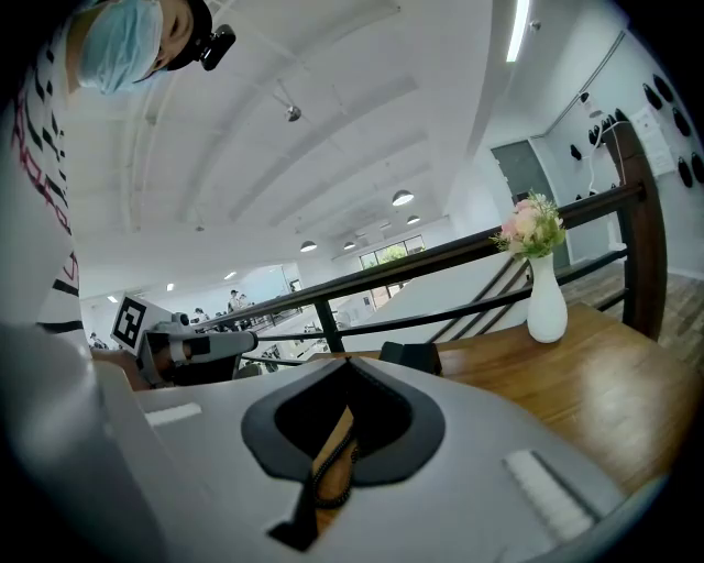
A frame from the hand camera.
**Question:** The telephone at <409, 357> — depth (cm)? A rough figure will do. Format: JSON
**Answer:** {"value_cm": 35}

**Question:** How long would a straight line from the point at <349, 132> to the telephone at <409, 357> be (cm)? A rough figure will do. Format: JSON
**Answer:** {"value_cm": 400}

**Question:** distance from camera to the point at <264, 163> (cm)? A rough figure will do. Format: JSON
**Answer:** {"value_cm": 290}

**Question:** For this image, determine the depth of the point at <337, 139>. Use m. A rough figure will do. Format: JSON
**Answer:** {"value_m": 2.89}

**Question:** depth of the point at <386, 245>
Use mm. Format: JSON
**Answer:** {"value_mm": 6376}

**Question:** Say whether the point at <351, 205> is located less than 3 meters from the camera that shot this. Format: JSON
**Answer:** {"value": false}

